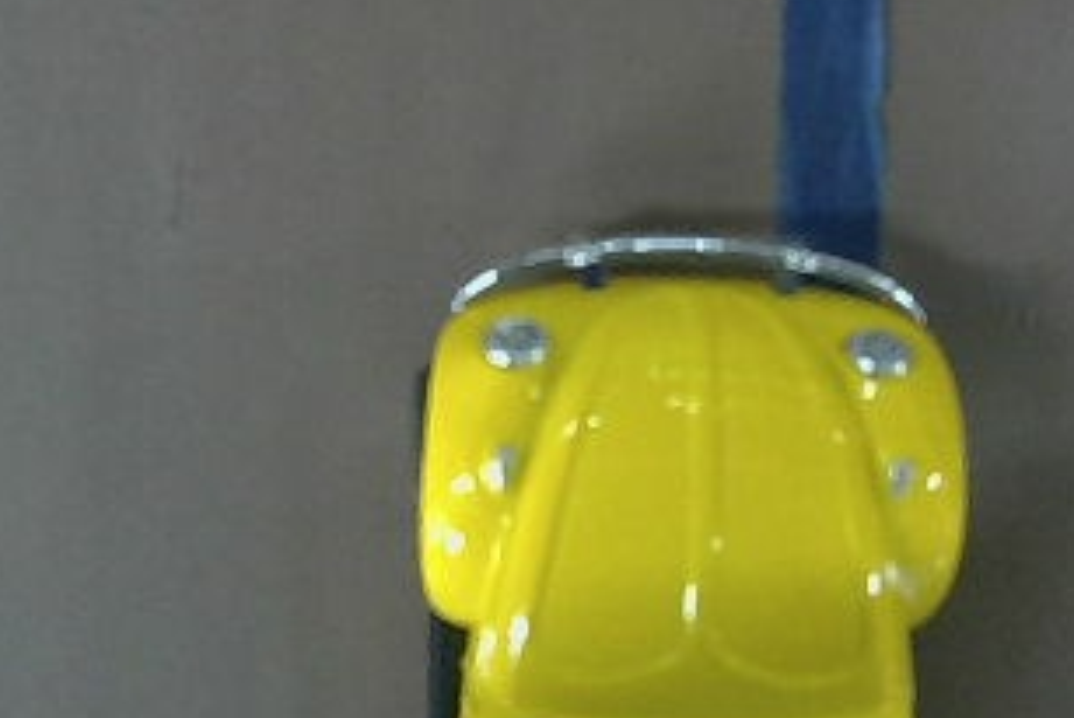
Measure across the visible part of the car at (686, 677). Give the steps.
True span ≈ 3.6 cm
Edges: (456, 677), (911, 677)
Span in the image = 911 - 456 = 455 px
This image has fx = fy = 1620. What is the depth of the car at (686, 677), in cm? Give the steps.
Distance from the camera = focal length × true span / span in the image = 1620 × 3.6 / 455 = 12.8 cm
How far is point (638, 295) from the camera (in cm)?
13.5
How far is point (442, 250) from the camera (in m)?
0.157
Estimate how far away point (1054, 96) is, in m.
0.155
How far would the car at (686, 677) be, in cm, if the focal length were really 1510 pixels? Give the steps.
Distance from the camera = focal length × true span / span in the image = 1510 × 3.6 / 455 = 11.9 cm
